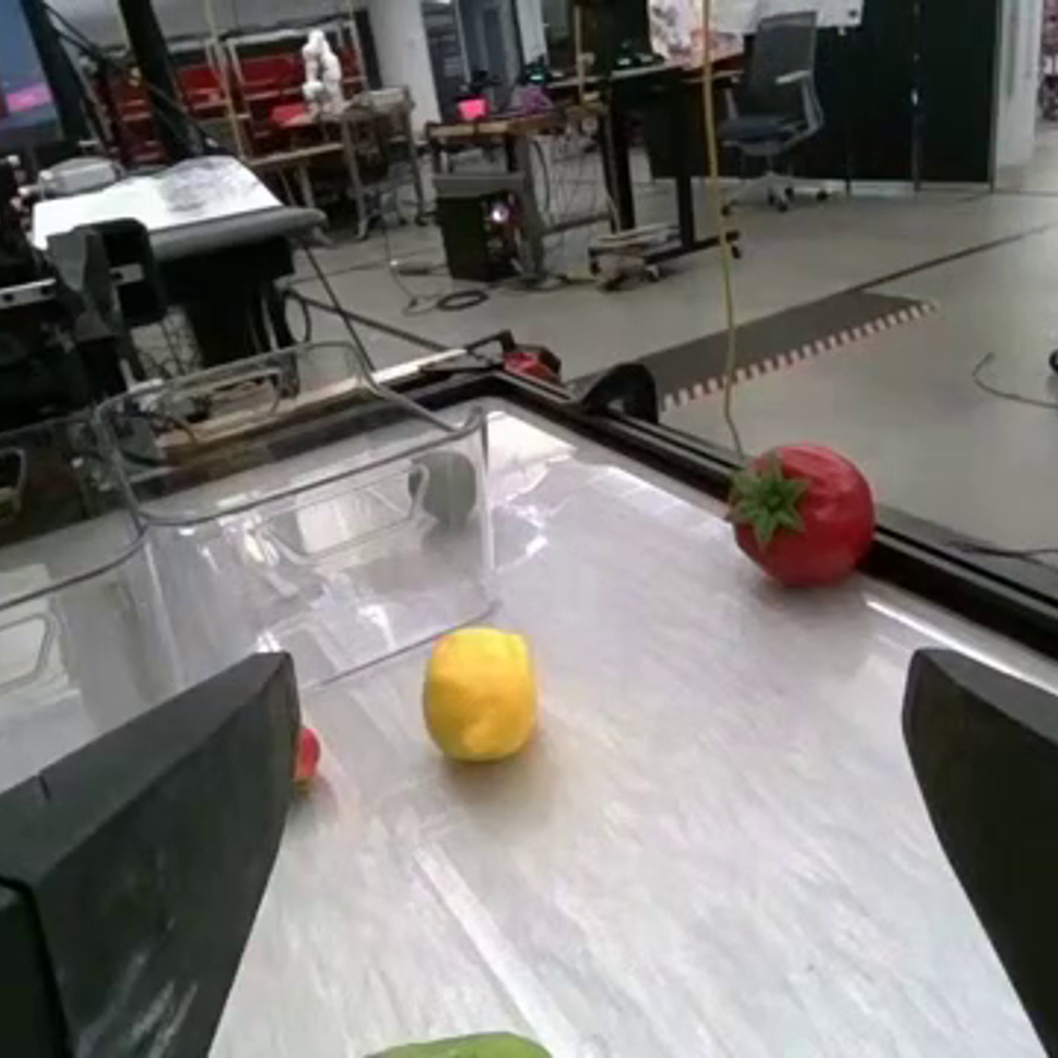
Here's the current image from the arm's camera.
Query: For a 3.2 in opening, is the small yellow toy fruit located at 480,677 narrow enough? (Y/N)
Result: Y
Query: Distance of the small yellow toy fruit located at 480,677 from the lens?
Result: 14.9 in
